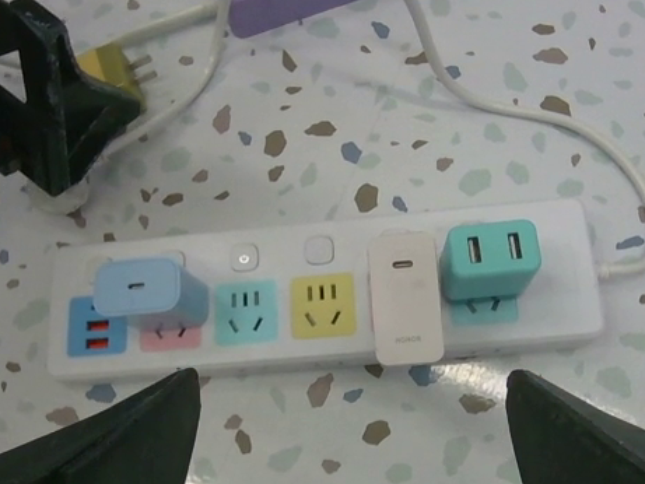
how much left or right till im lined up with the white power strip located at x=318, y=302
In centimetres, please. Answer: 1.9 centimetres left
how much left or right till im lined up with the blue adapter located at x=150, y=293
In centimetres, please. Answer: 9.5 centimetres left
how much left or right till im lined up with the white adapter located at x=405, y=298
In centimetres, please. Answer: 2.1 centimetres right
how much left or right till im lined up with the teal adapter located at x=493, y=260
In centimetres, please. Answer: 6.1 centimetres right
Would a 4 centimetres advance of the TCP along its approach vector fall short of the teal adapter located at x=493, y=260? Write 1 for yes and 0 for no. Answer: 1
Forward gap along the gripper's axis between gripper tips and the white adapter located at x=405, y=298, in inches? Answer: 2.8 inches
